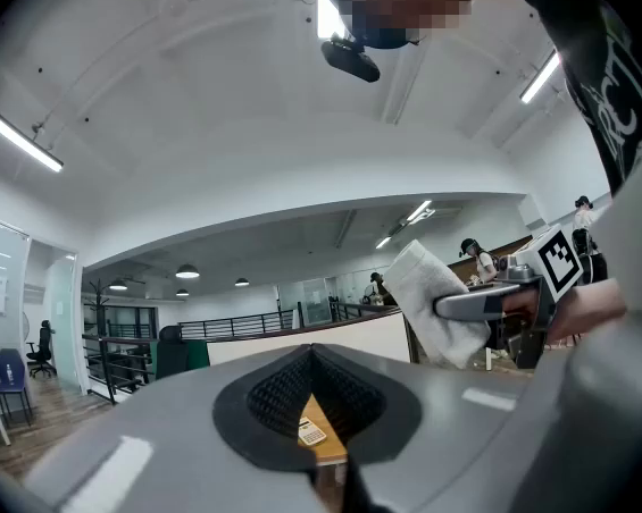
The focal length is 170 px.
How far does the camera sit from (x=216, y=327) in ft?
20.520

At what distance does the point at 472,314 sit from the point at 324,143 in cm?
229.4

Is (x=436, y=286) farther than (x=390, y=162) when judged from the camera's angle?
No

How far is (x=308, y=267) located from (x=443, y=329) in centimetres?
625.9

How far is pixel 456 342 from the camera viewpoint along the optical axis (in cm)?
15.9

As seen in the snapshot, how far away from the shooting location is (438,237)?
214.98 inches

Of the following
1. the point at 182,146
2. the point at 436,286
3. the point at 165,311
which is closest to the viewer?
the point at 436,286

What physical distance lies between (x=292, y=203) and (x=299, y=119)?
134.7 cm

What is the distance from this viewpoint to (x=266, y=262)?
6.379 m

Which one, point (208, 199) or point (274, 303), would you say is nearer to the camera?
point (208, 199)

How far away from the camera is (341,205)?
183.9cm

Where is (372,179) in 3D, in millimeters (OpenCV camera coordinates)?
(581, -873, 1829)

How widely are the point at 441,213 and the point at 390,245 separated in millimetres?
2654

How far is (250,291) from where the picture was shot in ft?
21.425

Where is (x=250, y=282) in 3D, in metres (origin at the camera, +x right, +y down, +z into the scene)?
(-2.671, 0.963, 6.155)

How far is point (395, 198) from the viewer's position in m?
1.840

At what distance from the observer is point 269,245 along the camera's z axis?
5831 mm

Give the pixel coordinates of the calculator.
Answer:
(311, 432)
